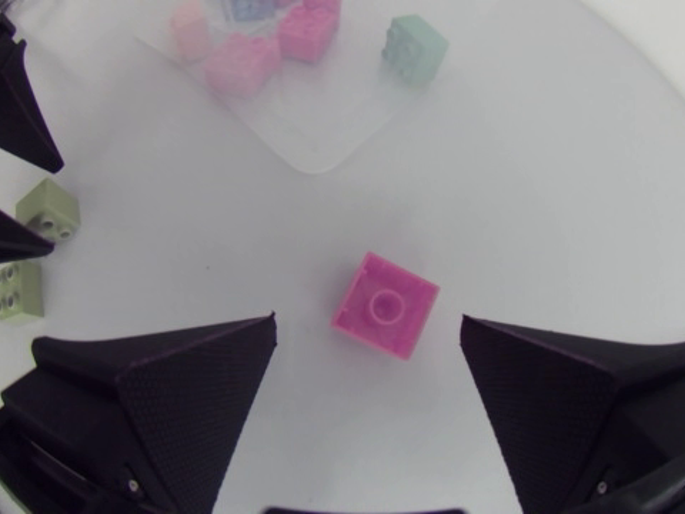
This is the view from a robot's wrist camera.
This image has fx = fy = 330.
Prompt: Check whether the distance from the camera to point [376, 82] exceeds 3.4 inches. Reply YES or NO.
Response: YES

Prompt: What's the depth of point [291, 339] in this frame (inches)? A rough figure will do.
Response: The camera is 5 inches from point [291, 339].

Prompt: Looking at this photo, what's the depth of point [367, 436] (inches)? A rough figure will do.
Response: It's 5 inches away.

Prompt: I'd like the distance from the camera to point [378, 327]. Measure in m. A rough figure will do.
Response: Roughly 0.12 metres from the viewpoint.

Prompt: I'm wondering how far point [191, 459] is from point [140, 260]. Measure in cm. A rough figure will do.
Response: That's roughly 11 centimetres.

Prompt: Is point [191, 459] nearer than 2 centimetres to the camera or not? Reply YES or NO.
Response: NO

